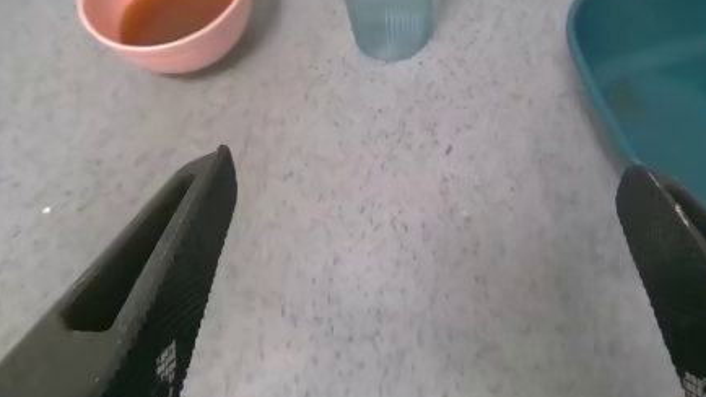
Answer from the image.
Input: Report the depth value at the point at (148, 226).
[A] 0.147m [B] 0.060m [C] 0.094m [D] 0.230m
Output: [C] 0.094m
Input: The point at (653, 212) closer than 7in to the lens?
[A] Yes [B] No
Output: [A] Yes
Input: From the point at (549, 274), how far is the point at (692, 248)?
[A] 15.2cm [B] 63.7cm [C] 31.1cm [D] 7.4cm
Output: [C] 31.1cm
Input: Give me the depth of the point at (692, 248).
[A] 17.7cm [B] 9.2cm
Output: [B] 9.2cm
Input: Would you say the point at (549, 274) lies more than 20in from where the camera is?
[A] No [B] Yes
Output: [A] No
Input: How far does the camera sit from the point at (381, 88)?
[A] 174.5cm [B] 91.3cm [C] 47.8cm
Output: [C] 47.8cm
